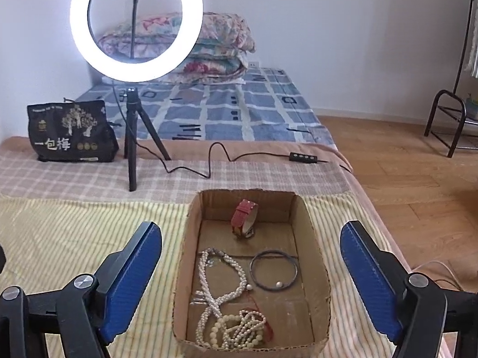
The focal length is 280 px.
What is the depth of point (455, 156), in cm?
148.8
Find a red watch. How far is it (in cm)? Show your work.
Position in the image: (245, 218)
Opposite edges: (237, 237), (250, 200)
Span in pixels = √((250 − 237)² + (237 − 200)²) = 39 px
Actual span ≈ 6.0 cm
Distance = focal length × actual span ÷ span in pixels = 280 × 6.0 ÷ 39 = 43.1 cm
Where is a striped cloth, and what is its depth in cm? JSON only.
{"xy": [43, 243], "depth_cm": 35.8}
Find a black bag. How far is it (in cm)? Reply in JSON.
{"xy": [71, 133], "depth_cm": 56.0}
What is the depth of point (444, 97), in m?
1.662
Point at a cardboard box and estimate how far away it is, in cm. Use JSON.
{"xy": [252, 343], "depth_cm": 26.3}
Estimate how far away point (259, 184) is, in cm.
57.4
